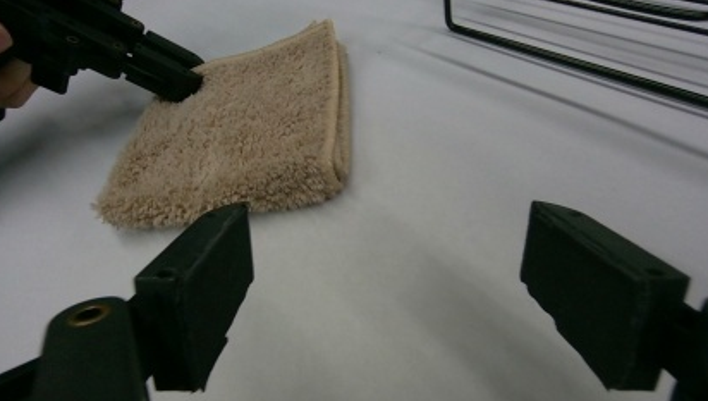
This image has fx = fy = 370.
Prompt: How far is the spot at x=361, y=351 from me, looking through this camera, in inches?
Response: Depth: 5 in.

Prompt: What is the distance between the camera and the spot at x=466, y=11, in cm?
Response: About 24 cm.

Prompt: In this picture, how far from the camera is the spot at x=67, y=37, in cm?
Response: 20 cm.

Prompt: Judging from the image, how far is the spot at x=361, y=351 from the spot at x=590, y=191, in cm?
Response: Looks like 11 cm.

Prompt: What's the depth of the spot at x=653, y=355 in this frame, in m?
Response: Its depth is about 0.07 m.

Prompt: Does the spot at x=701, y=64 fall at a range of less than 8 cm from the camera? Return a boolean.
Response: False

